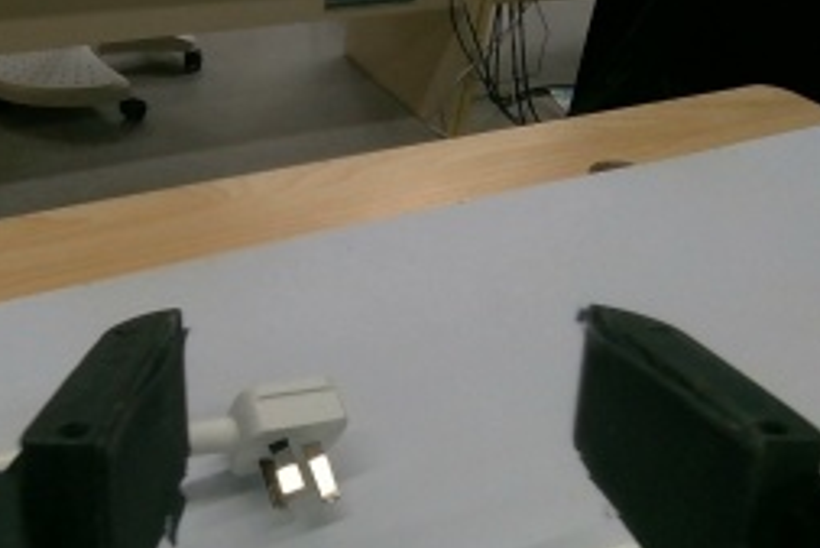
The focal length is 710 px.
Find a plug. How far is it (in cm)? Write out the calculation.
Pixel: (277, 432)
Edges: (206, 453), (337, 437)
Size in the image = √((337 - 206)² + (453 - 437)²) = 132 px
True size ≈ 4.4 cm
Distance = focal length · true size / size in the image = 710 · 4.4 / 132 = 23.7 cm
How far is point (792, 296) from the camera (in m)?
0.339
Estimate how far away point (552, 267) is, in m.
0.345
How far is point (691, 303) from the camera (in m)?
0.332
